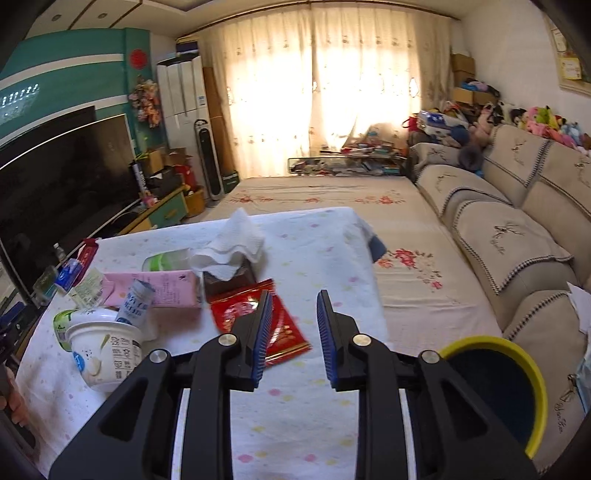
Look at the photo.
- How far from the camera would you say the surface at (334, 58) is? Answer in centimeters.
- 189.8 cm
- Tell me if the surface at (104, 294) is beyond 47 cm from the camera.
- no
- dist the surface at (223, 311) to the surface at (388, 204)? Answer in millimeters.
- 1638 mm
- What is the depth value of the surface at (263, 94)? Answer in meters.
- 2.270 m
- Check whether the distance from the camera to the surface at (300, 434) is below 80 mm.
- no
